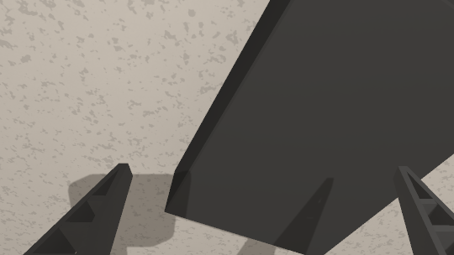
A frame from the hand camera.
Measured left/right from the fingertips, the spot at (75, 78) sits 82 mm left.
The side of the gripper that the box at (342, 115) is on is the right.
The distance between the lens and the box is 128 mm.
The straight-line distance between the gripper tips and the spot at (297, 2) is 51 mm.
